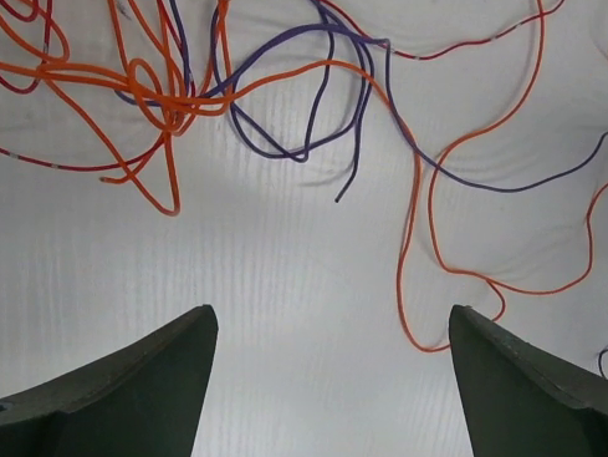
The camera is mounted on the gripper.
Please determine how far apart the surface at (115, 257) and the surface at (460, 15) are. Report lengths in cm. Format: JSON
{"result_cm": 19.1}
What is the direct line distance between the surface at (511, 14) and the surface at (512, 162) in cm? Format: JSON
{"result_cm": 7.6}
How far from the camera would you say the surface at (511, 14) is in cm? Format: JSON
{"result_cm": 24.3}
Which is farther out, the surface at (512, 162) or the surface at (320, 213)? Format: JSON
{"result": "surface at (512, 162)"}
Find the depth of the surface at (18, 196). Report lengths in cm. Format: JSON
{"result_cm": 18.5}
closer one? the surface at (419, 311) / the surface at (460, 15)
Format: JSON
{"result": "surface at (460, 15)"}
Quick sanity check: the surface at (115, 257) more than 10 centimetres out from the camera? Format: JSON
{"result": true}
